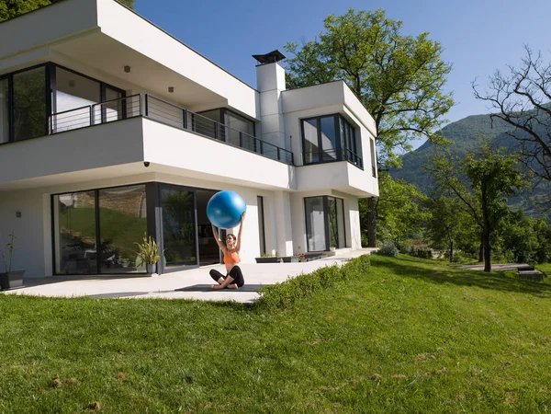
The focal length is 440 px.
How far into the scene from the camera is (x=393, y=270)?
1498 cm

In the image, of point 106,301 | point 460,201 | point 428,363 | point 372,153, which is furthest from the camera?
point 460,201

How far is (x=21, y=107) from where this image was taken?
42.2ft

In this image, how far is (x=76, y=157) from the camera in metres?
11.6

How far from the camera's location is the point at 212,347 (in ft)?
18.6

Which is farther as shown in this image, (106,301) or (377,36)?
(377,36)

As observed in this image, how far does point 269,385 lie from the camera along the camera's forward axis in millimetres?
4695

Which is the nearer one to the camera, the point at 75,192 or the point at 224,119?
the point at 75,192

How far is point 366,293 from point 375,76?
23894 millimetres

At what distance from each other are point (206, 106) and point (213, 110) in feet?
1.13

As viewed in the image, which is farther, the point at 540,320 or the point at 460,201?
the point at 460,201

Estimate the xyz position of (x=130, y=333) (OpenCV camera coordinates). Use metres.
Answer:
(-1.99, 1.73, 6.11)

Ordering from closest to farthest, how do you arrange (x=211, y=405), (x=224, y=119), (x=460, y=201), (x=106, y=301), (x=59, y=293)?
(x=211, y=405)
(x=106, y=301)
(x=59, y=293)
(x=224, y=119)
(x=460, y=201)

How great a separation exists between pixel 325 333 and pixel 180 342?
2148 millimetres

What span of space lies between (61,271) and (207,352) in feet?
34.5

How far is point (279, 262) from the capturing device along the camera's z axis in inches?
628

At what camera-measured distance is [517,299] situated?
1280 centimetres

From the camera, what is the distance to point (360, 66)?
99.9 feet

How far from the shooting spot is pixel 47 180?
513 inches

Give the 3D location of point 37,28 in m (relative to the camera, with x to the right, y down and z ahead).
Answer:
(-6.58, -4.90, 12.27)

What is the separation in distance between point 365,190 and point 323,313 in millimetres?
16144

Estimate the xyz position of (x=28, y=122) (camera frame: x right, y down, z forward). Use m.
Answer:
(-7.08, -2.40, 12.73)

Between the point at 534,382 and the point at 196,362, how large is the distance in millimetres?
4135
